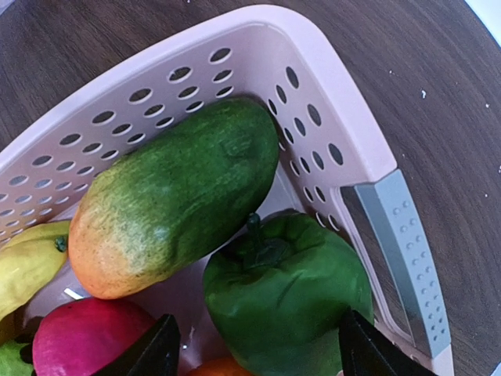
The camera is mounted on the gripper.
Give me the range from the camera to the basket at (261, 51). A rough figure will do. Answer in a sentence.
I'd estimate 8 centimeters.

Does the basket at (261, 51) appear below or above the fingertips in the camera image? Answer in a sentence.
In the camera image, the basket at (261, 51) is above the fingertips.

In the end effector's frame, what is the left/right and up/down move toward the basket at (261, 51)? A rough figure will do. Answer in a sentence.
I'd say 0 centimeters right and 10 centimeters up.

